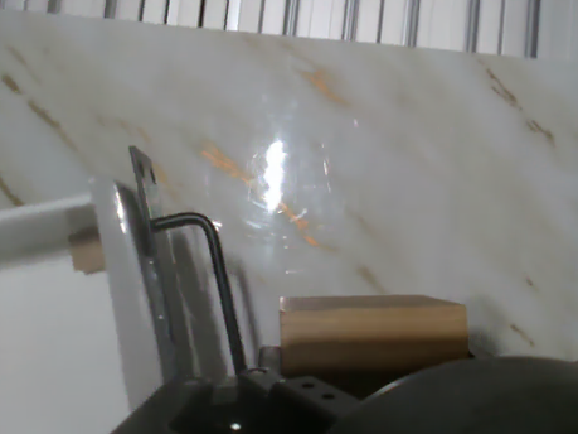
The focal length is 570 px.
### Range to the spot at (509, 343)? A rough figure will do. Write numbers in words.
Four hundred sixteen millimetres.

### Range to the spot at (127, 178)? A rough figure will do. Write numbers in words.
Four hundred twenty-four millimetres.

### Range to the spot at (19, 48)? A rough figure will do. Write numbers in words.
Four hundred thirty-one millimetres.

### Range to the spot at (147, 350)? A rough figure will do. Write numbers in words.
Two hundred thirty millimetres.

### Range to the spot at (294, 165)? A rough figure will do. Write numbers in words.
Four hundred twenty-five millimetres.

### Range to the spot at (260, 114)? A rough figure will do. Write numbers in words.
Four hundred twenty-eight millimetres.

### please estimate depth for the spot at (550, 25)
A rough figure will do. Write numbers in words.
Four hundred thirty-seven millimetres.

